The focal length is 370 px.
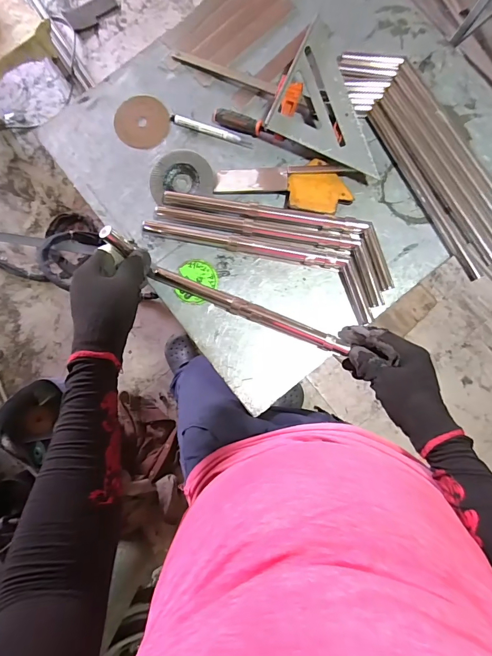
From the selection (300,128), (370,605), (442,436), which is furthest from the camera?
(300,128)

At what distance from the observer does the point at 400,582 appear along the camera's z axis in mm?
242

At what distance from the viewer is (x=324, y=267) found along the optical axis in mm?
539

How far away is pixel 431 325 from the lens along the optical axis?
57.42 inches

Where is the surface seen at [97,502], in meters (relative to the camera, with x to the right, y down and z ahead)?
(-0.146, 0.171, 0.365)

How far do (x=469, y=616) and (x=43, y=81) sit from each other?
6.749ft

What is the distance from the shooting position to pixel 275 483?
12.86 inches

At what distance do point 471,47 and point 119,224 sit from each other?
1805mm

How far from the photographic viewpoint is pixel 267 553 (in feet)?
0.87

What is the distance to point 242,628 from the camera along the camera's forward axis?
20.8cm

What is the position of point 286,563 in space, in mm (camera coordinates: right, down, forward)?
(28, 161, 253)

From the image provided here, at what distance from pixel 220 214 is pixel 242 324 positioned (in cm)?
16.6

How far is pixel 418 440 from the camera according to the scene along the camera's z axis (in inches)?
17.74

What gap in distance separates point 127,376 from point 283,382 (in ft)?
3.60

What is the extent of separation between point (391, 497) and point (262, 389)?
0.25 meters

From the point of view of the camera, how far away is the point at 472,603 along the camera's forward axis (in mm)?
253

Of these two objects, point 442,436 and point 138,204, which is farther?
point 138,204

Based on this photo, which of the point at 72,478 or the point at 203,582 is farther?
the point at 72,478

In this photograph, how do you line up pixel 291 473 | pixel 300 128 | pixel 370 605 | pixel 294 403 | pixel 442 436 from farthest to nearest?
pixel 294 403 → pixel 300 128 → pixel 442 436 → pixel 291 473 → pixel 370 605

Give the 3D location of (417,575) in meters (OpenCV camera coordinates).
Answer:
(0.117, 0.168, 0.253)

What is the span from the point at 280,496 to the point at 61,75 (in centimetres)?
190.1

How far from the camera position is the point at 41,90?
5.109 ft

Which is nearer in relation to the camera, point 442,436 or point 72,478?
point 72,478
